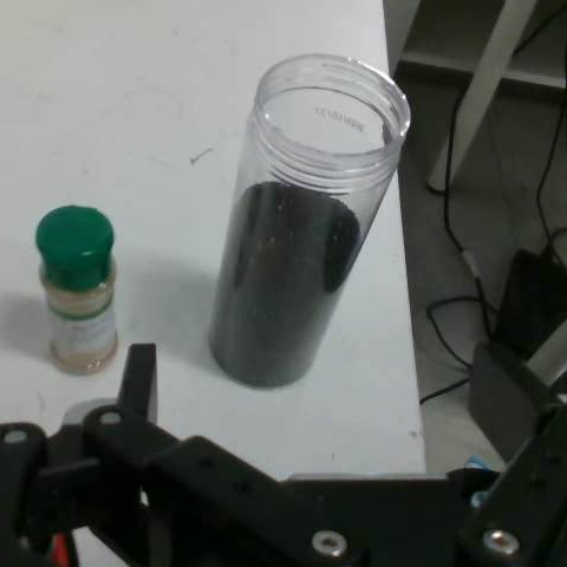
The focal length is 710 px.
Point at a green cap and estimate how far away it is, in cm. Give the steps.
Position in the image: (75, 235)
Endpoints: (75, 206), (75, 289)
Size in pixels = 289 − 206 = 83 px
Real size ≈ 4.0 cm
Distance = focal length × real size / size in pixels = 710 × 4.0 / 83 = 34.2 cm
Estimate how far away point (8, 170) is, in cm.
48.5
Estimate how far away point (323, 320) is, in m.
0.360
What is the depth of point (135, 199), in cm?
47.9
